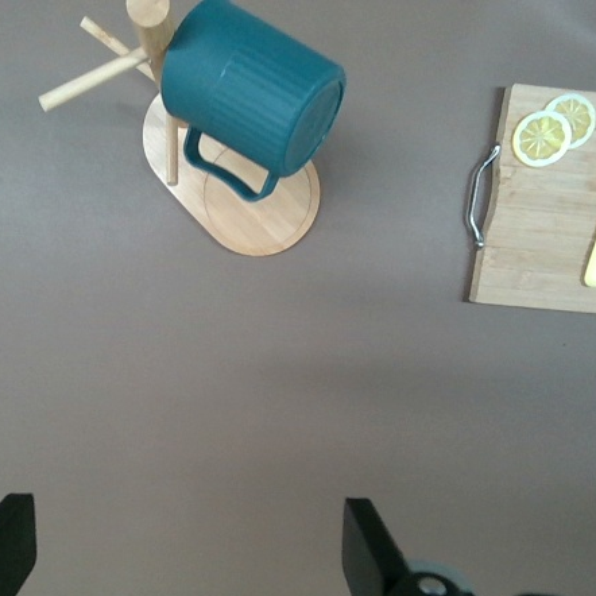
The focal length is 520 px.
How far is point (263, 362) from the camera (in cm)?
62.5
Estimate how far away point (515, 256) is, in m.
0.591
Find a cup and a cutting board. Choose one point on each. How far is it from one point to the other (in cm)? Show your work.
Cup: pixel (248, 86), depth ≈ 31.5 cm
Cutting board: pixel (545, 212), depth ≈ 58.2 cm
Offset in the image plane ≈ 34.6 cm
Depth offset = 58.2 - 31.5 = 26.7 cm
Distance = √(offset in the image plane² + depth offset²) = √(34.6² + 26.7²) = 43.7 cm
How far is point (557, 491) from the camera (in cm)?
66.1
